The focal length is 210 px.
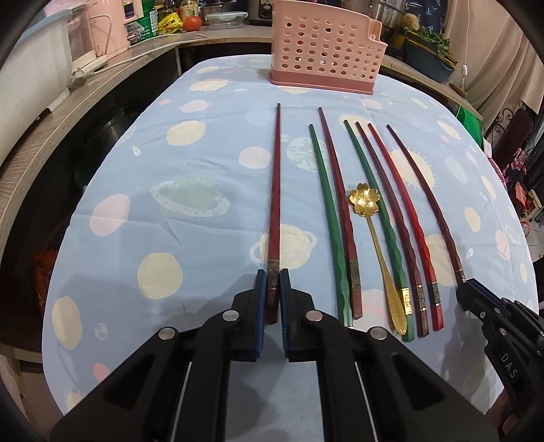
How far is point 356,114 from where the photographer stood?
24.1 cm

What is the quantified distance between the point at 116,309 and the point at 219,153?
16.0 centimetres

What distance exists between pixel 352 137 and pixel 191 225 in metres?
0.188

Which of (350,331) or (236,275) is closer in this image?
(350,331)

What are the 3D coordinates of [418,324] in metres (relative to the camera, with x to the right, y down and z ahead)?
(0.106, 0.076, 0.111)

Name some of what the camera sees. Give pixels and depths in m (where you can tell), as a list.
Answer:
- blue spotted tablecloth (203, 238): 0.141 m
- pink perforated utensil basket (326, 47): 0.223 m
- wooden counter (44, 143)
- pink appliance (101, 30)
- gold flower-bowl spoon (366, 203): 0.157 m

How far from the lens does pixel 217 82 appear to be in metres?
0.279

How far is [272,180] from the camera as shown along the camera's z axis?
0.560ft

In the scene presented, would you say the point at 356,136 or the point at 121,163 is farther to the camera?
the point at 356,136

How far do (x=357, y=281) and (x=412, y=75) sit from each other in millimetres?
676

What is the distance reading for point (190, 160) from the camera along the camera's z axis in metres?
0.179

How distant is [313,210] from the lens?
0.158 m

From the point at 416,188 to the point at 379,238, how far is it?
8.8 cm

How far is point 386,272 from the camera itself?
0.134 meters

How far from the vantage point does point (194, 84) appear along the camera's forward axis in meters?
0.280

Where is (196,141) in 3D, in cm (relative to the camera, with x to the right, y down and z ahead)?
(-7.8, -8.1, 19.4)

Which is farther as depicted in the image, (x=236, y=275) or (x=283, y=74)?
(x=283, y=74)

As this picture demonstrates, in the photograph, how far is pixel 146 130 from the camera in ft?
0.677
